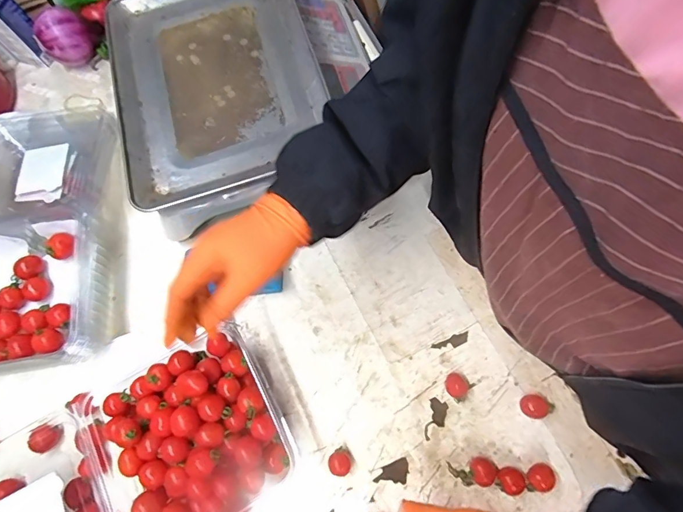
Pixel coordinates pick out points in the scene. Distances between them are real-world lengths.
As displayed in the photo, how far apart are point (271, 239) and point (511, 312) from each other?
0.639 ft

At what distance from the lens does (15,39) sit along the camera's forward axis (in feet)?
2.01

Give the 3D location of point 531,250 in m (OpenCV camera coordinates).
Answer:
(0.110, -0.003, 0.252)

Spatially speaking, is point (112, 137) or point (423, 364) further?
point (112, 137)

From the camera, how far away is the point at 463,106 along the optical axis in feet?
0.85

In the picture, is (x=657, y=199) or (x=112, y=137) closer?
(x=657, y=199)

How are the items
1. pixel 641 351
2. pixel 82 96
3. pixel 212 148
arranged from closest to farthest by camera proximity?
pixel 641 351, pixel 212 148, pixel 82 96

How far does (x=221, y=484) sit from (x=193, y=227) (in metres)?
0.28

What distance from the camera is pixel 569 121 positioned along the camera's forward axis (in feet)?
0.64

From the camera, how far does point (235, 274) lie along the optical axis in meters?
0.33

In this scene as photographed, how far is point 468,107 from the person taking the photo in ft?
0.83

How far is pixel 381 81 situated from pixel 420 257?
0.764ft

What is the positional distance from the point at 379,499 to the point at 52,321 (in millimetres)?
406

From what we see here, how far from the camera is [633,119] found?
0.18 metres

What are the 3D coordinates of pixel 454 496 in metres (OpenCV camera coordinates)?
(0.111, 0.239, 0.438)

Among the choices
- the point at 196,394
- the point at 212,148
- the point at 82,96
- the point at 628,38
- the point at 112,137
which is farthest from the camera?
the point at 82,96

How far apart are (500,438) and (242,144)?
415 millimetres

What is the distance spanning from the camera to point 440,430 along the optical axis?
0.46 metres

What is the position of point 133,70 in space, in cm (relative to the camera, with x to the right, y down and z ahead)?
(-25.4, -22.6, 50.5)

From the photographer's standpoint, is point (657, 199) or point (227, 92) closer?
point (657, 199)

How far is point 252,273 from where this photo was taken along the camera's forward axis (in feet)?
1.07

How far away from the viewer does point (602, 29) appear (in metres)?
0.17

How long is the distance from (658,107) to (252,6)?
0.50 metres
